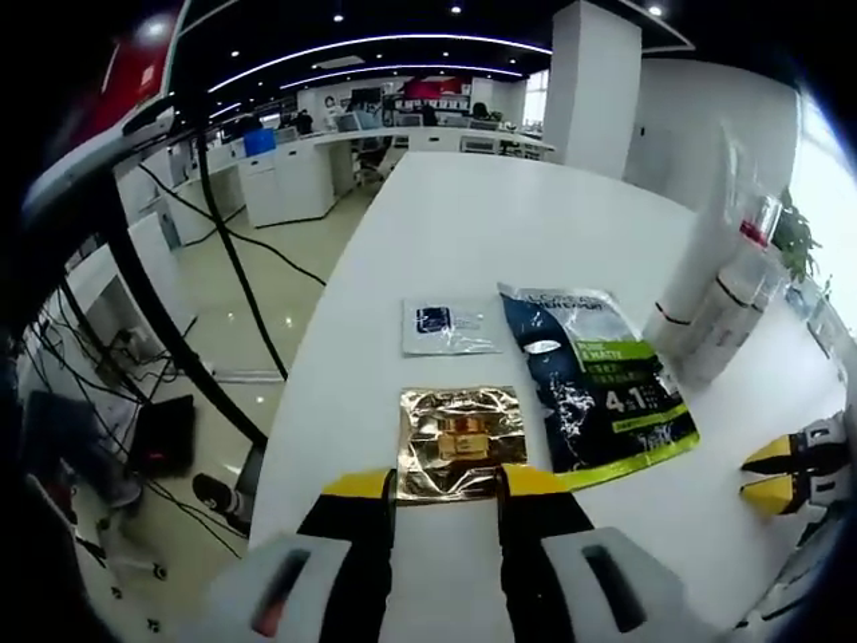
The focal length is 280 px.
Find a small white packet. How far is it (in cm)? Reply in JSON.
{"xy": [438, 327], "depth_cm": 18.8}
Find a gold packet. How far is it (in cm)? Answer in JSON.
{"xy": [459, 432], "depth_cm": 13.5}
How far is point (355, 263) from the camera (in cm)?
24.4
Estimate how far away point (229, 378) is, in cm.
100.5
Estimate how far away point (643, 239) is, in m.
0.352
